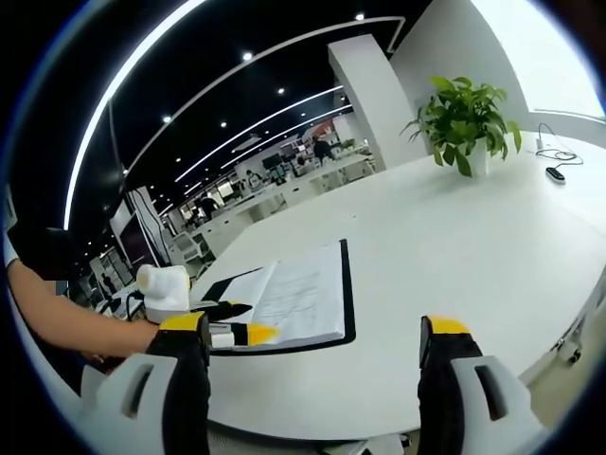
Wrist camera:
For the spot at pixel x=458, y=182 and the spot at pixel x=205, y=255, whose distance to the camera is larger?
The spot at pixel x=205, y=255
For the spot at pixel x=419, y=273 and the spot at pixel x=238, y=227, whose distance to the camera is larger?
The spot at pixel x=238, y=227
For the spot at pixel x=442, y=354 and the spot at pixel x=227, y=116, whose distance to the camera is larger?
The spot at pixel x=227, y=116
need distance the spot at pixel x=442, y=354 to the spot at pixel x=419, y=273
23.1 centimetres
